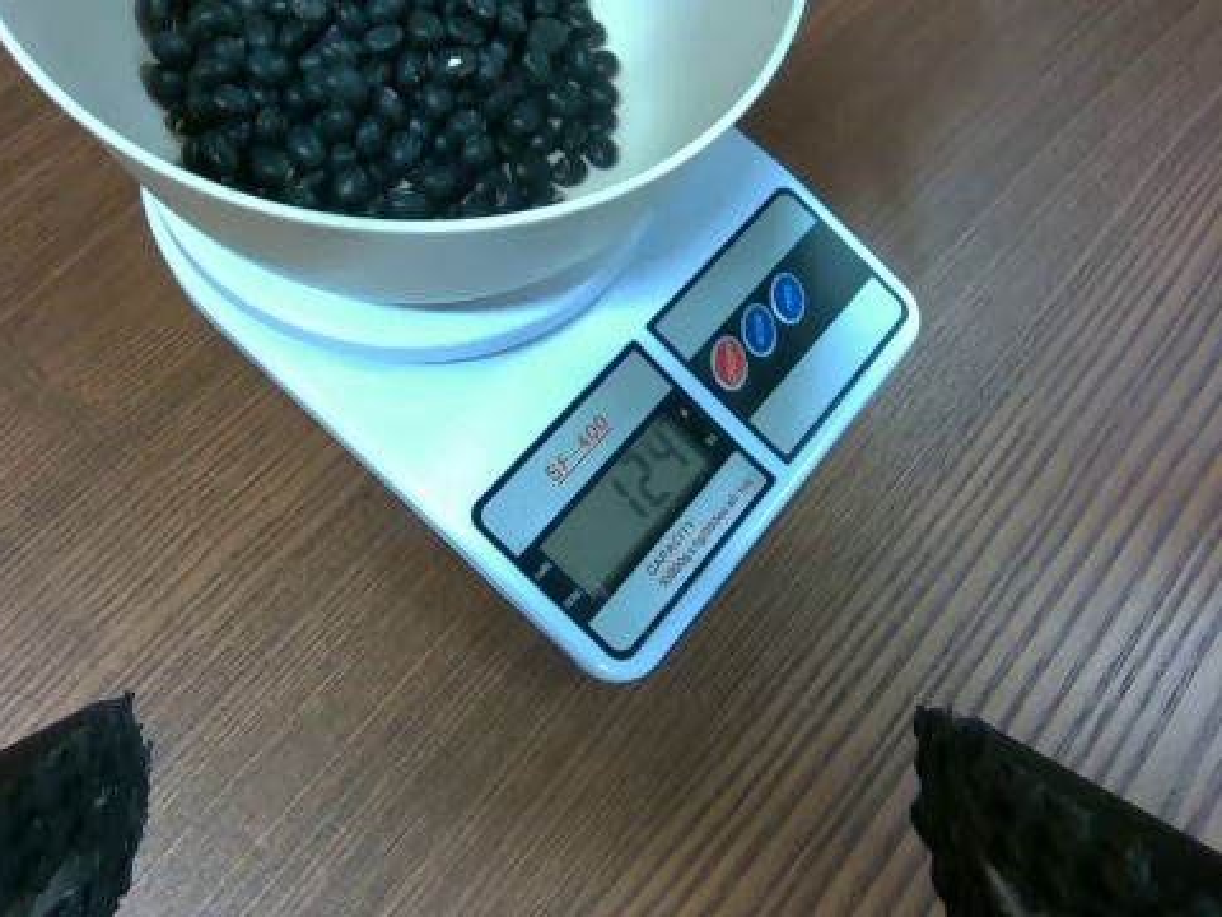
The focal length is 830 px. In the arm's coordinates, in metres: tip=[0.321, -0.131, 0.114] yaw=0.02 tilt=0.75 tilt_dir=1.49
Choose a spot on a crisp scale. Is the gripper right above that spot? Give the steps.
Crisp scale: at (602, 421)
Going straight down, the gripper lands at: (498, 726)
Error right in the image ≈ 0.025 m
Error up in the image ≈ 0.079 m
Image right, in the arm's axes = (cos(yaw), sin(yaw)) = (cos(0.02), sin(0.02)) = (1.000, 0.020)
Image up, in the arm's axes = (-sin(yaw), cos(yaw)) = (-0.020, 1.000)
Move = error right * image right + error up * image up = 0.025 * (1.000, 0.020) + 0.079 * (-0.020, 1.000) = (0.023, 0.080) m
Goal = tip + move = (0.321, -0.131) + (0.023, 0.080) = (0.344, -0.051) m
Length of the move = sqrt(0.023^2 + 0.080^2) = 0.083 m
Lined up (within 0.02 m)? 0.083 >= 0.02, so no
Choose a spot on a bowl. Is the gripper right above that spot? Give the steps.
Bowl: at (703, 49)
Going straight down, the gripper lands at: (498, 726)
Error right in the image ≈ 0.043 m
Error up in the image ≈ 0.160 m
Image right, in the arm's axes = (cos(yaw), sin(yaw)) = (cos(0.02), sin(0.02)) = (1.000, 0.020)
Image up, in the arm's axes = (-sin(yaw), cos(yaw)) = (-0.020, 1.000)
Move = error right * image right + error up * image up = 0.043 * (1.000, 0.020) + 0.160 * (-0.020, 1.000) = (0.040, 0.161) m
Goal = tip + move = (0.321, -0.131) + (0.040, 0.161) = (0.361, 0.030) m
Length of the move = sqrt(0.040^2 + 0.161^2) = 0.166 m
Lined up (within 0.02 m)? 0.166 >= 0.02, so no
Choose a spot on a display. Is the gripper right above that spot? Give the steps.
Display: at (607, 533)
Going straight down, the gripper lands at: (498, 726)
Error right in the image ≈ 0.026 m
Error up in the image ≈ 0.049 m
Image right, in the arm's axes = (cos(yaw), sin(yaw)) = (cos(0.02), sin(0.02)) = (1.000, 0.020)
Image up, in the arm's axes = (-sin(yaw), cos(yaw)) = (-0.020, 1.000)
Move = error right * image right + error up * image up = 0.026 * (1.000, 0.020) + 0.049 * (-0.020, 1.000) = (0.025, 0.050) m
Goal = tip + move = (0.321, -0.131) + (0.025, 0.050) = (0.346, -0.081) m
Length of the move = sqrt(0.025^2 + 0.050^2) = 0.056 m
Lined up (within 0.02 m)? 0.056 >= 0.02, so no
